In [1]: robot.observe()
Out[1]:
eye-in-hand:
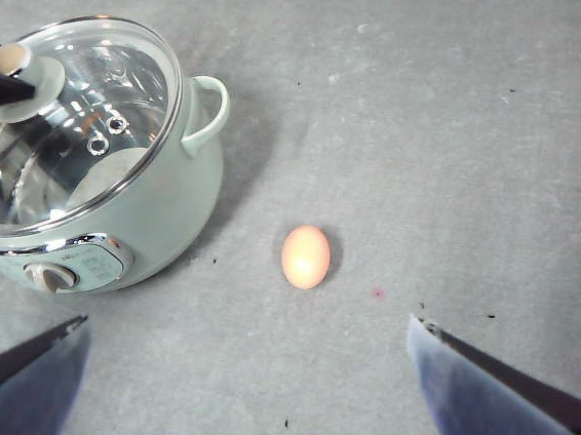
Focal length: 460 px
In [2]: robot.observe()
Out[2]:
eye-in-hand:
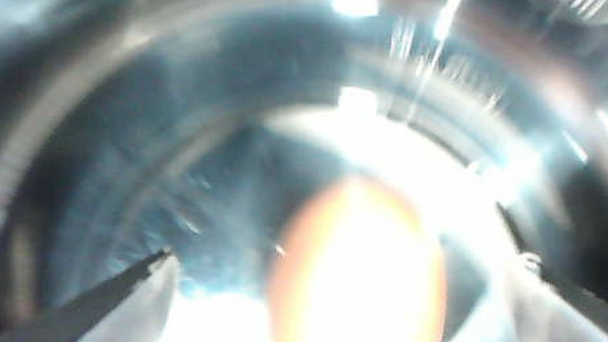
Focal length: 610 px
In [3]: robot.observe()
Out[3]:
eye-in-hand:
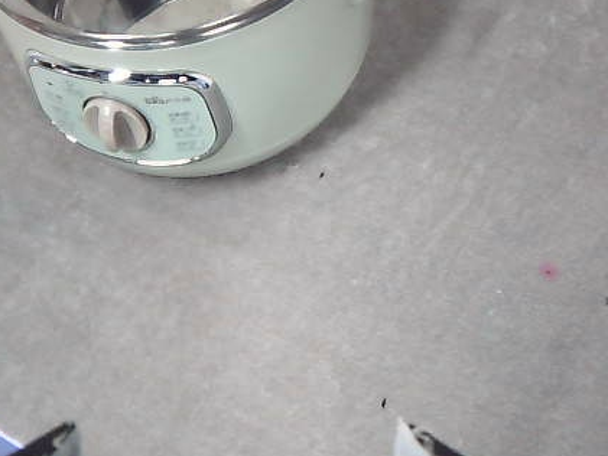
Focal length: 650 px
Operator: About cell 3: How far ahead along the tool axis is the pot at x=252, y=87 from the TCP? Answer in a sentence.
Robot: In the gripper's forward direction, the gap from the tips to the pot at x=252, y=87 measures 27.4cm.
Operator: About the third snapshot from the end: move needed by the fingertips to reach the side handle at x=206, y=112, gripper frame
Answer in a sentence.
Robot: The arm brings its fingertips to the side handle at x=206, y=112 by translating the gripper 4.6cm left, 2.9cm up and 30.3cm forward.
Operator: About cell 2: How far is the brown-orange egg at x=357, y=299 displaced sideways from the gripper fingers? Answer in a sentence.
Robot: To be in line with the brown-orange egg at x=357, y=299, the fingertips should slide 0.2cm right.
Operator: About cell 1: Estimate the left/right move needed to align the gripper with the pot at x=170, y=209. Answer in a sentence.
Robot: The left/right gap between the gripper fingers and the pot at x=170, y=209 measures 7.6cm left.
